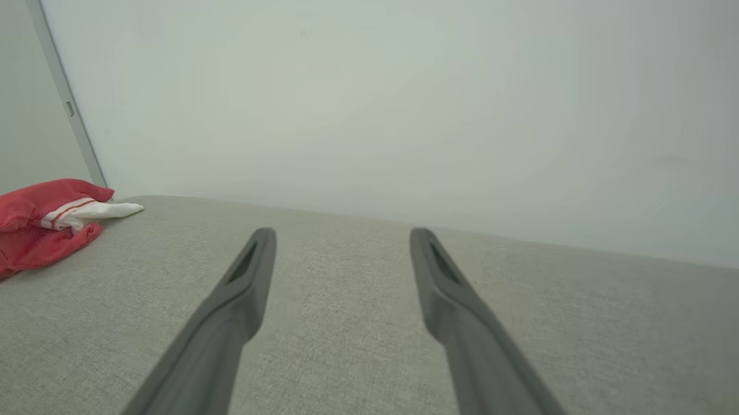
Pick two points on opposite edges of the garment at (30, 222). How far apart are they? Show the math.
True size ≈ 9.6 cm
Edge pixels: (18, 189), (46, 266)
Apparent size = √((46 − 18)² + (266 − 189)²) = 82 px
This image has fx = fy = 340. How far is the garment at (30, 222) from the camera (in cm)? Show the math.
Distance = focal length × true size / apparent size = 340 × 9.6 / 82 = 39.8 cm
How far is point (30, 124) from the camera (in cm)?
80.2
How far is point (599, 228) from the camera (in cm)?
50.7
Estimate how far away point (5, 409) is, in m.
0.23
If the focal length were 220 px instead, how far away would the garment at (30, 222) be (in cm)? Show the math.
Distance = focal length × true size / apparent size = 220 × 9.6 / 82 = 25.8 cm
